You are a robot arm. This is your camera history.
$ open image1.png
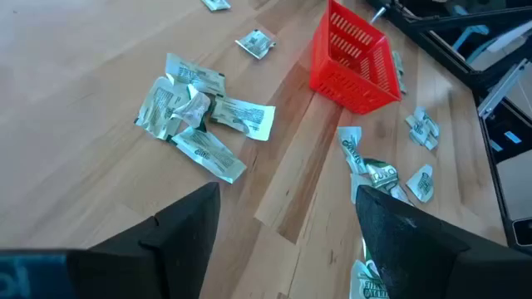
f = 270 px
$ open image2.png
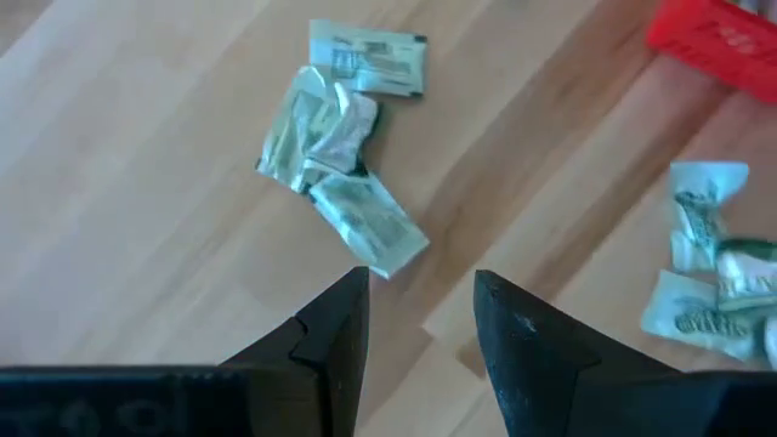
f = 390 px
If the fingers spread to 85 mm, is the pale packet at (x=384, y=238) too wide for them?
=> No.
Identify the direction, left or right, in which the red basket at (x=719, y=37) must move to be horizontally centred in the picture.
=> Left.
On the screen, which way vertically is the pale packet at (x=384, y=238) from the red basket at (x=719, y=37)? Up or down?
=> Down.
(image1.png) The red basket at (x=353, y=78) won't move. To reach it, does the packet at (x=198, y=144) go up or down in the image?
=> Up.
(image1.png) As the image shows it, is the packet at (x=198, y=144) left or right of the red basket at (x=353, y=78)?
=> Left.
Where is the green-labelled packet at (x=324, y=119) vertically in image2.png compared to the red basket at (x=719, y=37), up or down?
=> Down.
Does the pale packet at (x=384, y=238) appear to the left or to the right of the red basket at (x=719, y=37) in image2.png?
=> Left.
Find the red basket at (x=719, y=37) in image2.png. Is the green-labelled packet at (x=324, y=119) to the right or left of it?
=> Left.
